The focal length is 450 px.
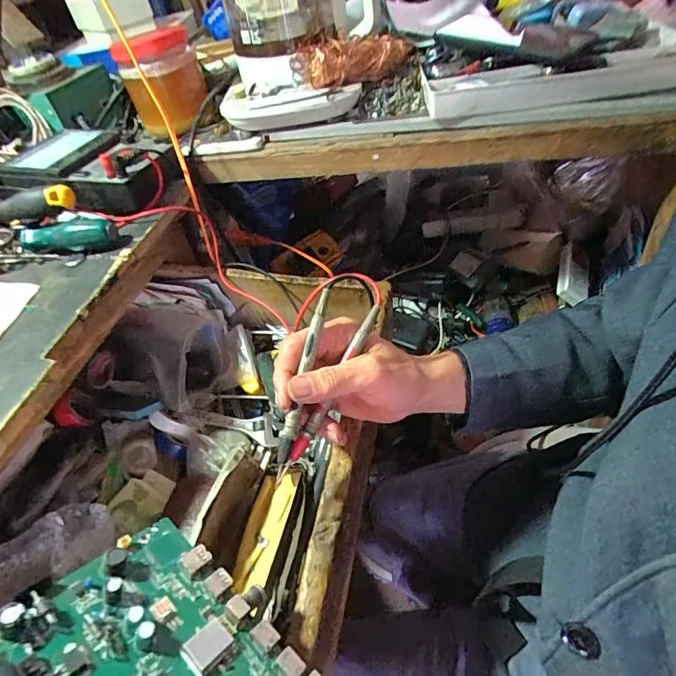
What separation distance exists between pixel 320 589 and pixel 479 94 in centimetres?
47.3

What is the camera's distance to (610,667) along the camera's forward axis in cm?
27.0

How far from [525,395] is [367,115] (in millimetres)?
355

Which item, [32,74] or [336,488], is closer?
[336,488]

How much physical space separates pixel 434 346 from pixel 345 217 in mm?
362

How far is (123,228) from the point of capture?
475 mm

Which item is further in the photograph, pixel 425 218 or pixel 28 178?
pixel 425 218

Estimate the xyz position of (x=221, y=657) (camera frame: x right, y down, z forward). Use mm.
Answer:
(-65, 179, 251)

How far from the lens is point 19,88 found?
1.832 feet

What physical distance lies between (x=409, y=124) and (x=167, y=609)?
1.603 feet

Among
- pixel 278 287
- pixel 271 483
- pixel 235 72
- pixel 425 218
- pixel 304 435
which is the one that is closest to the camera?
pixel 304 435

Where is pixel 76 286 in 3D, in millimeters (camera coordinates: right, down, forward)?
(-242, -48, 416)

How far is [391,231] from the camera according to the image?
3.032 ft

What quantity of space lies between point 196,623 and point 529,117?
0.514 meters

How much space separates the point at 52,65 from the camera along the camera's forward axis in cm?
54.4

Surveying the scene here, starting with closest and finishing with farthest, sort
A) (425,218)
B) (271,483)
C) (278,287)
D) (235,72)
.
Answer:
(271,483) → (278,287) → (235,72) → (425,218)

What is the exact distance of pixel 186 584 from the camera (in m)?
0.280

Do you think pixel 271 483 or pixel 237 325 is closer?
pixel 271 483

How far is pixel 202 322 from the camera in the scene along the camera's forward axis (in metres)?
0.515

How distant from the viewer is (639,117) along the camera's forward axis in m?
0.432

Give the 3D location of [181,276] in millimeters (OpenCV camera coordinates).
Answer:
(-188, -73, 539)

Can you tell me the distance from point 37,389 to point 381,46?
493 millimetres

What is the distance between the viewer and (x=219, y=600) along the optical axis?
277 mm
